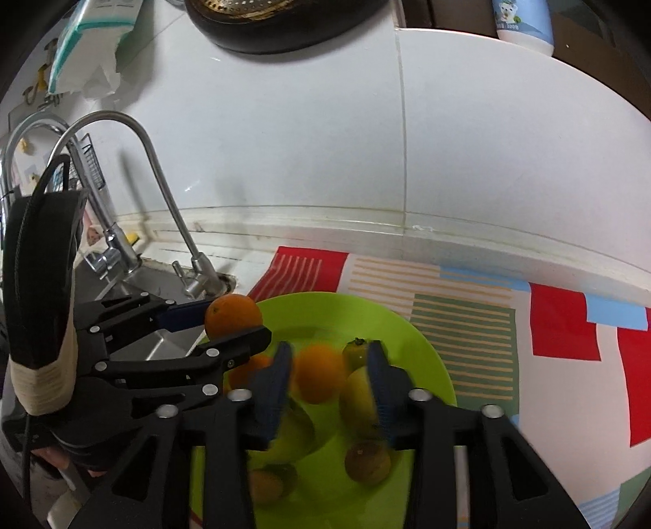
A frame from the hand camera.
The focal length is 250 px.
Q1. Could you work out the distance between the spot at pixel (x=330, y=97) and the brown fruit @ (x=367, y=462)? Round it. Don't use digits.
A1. eleven inches

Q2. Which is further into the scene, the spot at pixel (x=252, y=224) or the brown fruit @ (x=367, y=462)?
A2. the spot at pixel (x=252, y=224)

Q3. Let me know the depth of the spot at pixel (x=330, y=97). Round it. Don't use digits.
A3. seven inches

